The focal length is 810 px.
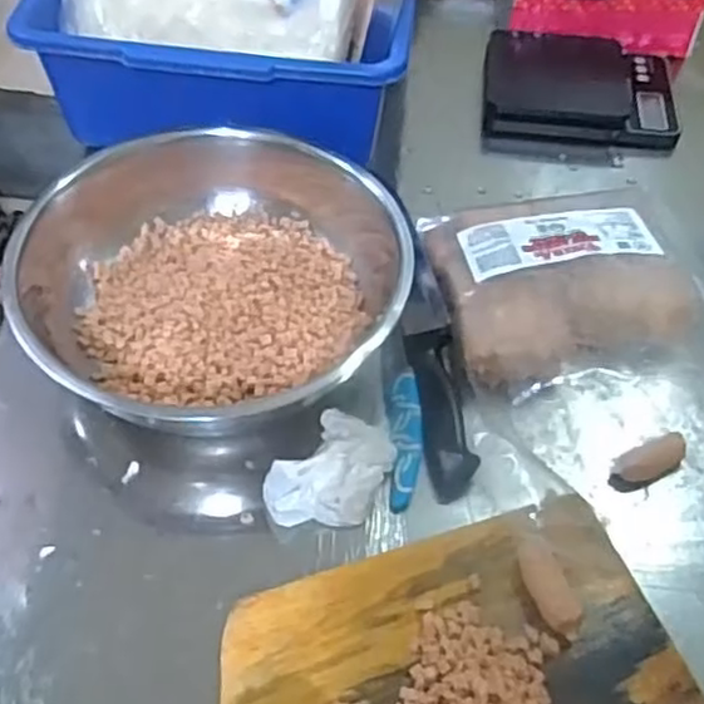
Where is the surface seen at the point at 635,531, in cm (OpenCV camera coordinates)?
(17.7, 11.2, 51.1)

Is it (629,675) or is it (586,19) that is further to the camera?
(586,19)

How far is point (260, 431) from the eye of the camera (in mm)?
553

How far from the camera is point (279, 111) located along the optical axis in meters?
0.616

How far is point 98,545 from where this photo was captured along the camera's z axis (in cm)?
49.1

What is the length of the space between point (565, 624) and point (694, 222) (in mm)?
424

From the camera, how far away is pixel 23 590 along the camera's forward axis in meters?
0.477

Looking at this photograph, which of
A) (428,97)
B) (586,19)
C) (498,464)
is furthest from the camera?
(428,97)

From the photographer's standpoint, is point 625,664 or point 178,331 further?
point 178,331

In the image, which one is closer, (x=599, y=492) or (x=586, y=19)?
(x=599, y=492)

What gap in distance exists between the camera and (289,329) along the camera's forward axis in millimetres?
564

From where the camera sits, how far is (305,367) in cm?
55.7

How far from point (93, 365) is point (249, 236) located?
15.1cm

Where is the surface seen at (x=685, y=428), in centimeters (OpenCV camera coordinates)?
(22.4, 5.1, 54.8)

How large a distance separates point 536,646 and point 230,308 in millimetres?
288

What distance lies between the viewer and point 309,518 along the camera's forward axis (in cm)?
50.1

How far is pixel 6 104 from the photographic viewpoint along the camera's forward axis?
5.274 ft

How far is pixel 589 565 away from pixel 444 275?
9.16 inches

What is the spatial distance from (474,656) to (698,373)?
25.2cm

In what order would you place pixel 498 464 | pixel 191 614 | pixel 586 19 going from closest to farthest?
pixel 191 614 → pixel 498 464 → pixel 586 19

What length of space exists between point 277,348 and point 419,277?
0.126 m

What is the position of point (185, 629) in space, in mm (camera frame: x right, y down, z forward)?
(-94, 156, 459)

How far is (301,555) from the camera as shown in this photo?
49.9 centimetres
